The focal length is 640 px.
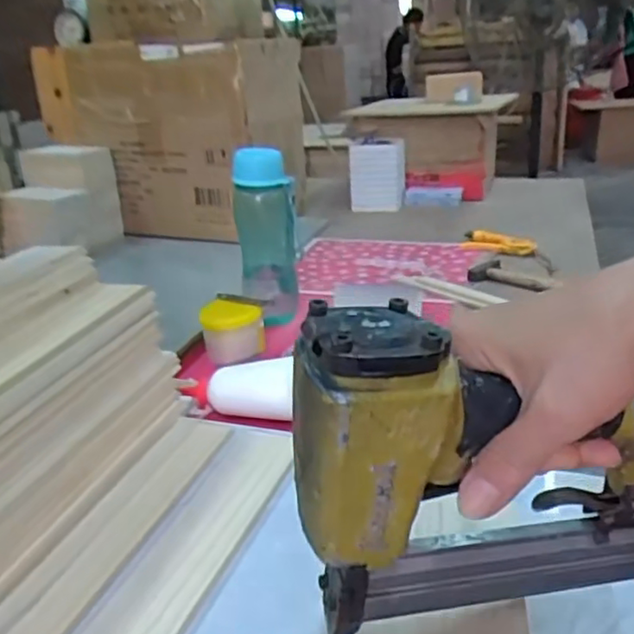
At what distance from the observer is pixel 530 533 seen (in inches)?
12.78

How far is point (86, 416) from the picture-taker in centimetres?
53.4

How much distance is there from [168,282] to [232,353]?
285 millimetres

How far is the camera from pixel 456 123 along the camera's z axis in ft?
4.49

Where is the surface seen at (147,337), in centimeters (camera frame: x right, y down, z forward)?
(-16.1, 1.9, 60.4)

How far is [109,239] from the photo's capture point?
1.23 meters

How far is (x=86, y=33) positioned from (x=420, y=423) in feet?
5.09

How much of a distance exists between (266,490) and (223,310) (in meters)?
0.31

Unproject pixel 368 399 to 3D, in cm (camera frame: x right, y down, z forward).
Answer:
(1.9, 3.1, 23.5)

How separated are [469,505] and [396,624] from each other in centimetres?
9.0

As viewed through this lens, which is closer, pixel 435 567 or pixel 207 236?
pixel 435 567

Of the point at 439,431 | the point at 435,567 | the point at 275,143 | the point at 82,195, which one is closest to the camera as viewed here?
the point at 439,431

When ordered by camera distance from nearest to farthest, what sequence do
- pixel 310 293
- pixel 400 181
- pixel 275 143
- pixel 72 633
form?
1. pixel 72 633
2. pixel 310 293
3. pixel 275 143
4. pixel 400 181

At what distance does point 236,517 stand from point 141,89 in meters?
0.91

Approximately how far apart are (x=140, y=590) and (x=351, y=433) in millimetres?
281

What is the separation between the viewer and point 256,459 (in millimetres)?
559

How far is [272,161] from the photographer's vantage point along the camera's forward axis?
0.81m

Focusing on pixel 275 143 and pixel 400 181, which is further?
pixel 400 181

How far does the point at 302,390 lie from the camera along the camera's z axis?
0.820ft

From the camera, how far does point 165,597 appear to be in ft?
1.42

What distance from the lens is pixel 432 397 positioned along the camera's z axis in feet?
0.79

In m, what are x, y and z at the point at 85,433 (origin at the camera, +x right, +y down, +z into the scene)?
(-0.194, 0.097, 0.531)

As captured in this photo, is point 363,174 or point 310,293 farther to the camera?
point 363,174
